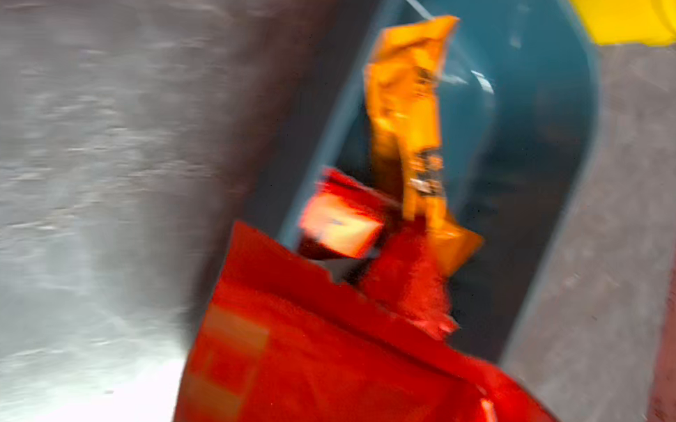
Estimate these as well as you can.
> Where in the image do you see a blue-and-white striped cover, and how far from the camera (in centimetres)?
blue-and-white striped cover not visible
> Range to the teal box at [528, 107], in centimetres?
29.6
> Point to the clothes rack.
clothes rack not visible
